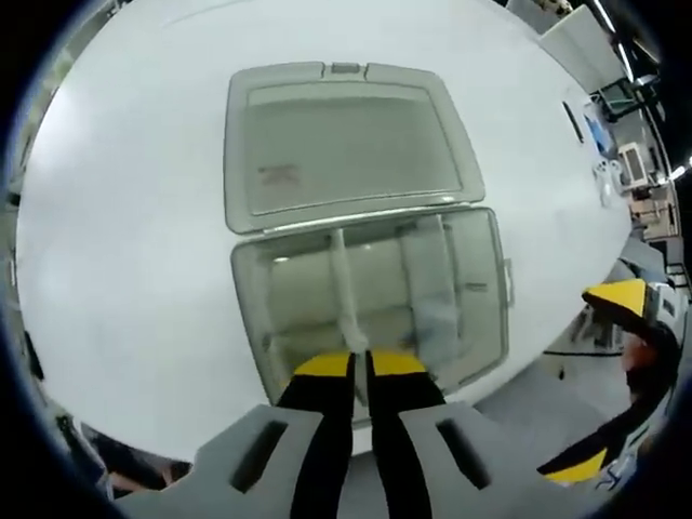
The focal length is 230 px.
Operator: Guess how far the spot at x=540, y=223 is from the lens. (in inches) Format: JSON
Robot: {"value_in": 8.5}
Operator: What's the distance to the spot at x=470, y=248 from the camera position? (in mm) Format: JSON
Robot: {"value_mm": 158}
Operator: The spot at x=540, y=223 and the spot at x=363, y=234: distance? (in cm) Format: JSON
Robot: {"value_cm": 23.1}
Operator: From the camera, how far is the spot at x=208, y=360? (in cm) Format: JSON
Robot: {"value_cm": 13.0}
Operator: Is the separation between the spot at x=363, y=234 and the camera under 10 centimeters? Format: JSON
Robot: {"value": false}
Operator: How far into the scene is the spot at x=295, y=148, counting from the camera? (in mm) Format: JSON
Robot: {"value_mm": 126}
